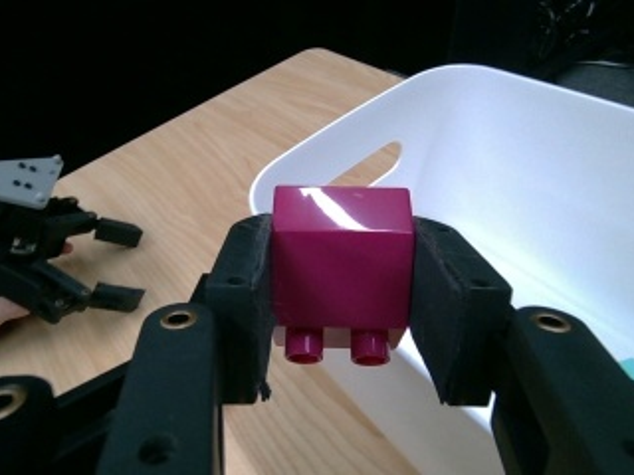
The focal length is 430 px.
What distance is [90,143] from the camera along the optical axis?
866mm

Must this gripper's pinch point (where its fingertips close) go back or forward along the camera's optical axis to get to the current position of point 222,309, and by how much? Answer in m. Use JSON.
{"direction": "back", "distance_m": 0.038}

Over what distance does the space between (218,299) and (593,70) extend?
204.1 centimetres

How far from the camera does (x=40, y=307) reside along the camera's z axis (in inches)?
12.15

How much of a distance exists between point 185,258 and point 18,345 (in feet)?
0.51

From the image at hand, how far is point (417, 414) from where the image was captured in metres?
0.18

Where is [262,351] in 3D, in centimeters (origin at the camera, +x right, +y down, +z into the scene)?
(-1.0, 2.2, 8.2)

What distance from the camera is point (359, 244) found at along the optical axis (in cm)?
9.7

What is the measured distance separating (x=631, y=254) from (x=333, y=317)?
240 mm

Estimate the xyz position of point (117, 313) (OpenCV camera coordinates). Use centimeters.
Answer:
(-17.1, 6.6, 36.5)

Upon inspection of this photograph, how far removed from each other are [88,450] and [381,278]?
6.5 cm

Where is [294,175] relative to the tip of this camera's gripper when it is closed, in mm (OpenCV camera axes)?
(-18, -42, 132)

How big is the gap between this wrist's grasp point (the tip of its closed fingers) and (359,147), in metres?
0.17

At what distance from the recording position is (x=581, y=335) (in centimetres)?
6.8

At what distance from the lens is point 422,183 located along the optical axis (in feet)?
1.10

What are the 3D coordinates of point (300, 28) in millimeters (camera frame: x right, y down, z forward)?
(-42, -522, 1071)

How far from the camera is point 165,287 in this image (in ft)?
1.24

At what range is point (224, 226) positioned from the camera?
42.1 centimetres

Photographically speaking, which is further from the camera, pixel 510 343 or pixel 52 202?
pixel 52 202

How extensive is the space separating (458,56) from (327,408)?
132.1 cm

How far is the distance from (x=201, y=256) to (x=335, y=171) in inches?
7.32

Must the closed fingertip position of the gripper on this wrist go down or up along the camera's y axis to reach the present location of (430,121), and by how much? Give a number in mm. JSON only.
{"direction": "up", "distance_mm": 86}

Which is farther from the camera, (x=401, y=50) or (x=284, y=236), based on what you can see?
(x=401, y=50)

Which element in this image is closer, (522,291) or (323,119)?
(522,291)

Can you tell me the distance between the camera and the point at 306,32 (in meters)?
1.09

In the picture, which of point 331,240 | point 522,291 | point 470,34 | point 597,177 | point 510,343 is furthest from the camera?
point 470,34

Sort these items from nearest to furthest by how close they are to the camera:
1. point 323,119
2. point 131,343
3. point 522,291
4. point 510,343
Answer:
point 510,343
point 522,291
point 131,343
point 323,119
